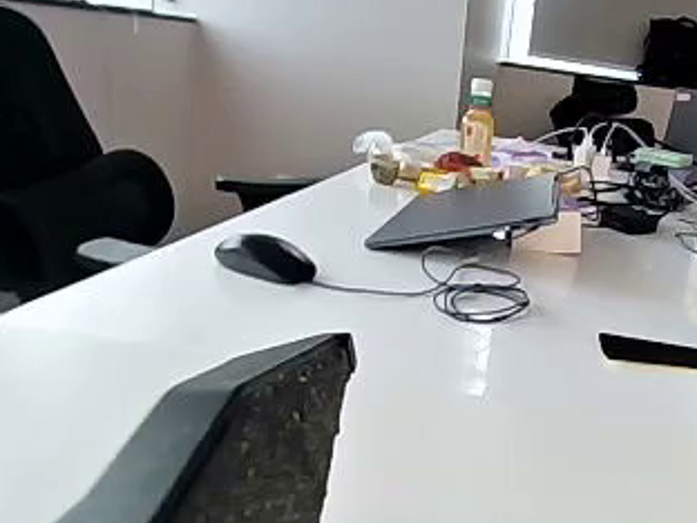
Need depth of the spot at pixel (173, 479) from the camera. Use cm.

approximately 7 cm

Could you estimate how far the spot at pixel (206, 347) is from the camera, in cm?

approximately 55 cm

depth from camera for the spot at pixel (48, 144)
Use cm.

approximately 140 cm

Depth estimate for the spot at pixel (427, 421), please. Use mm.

approximately 451 mm

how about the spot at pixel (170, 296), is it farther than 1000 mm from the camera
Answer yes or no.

no

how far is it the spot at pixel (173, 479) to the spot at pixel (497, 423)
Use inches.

approximately 16 in

